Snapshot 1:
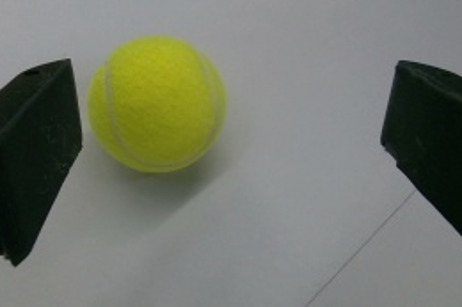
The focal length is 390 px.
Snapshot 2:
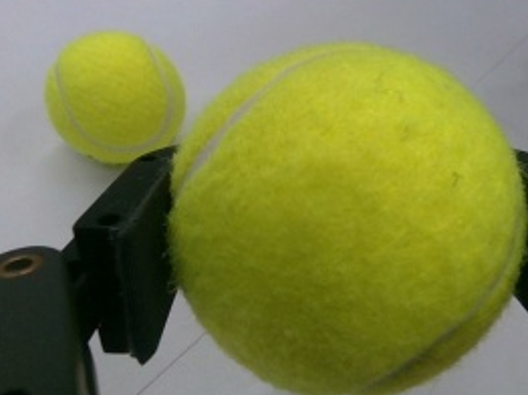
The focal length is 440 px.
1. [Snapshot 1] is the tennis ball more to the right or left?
left
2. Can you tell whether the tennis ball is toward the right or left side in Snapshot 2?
right
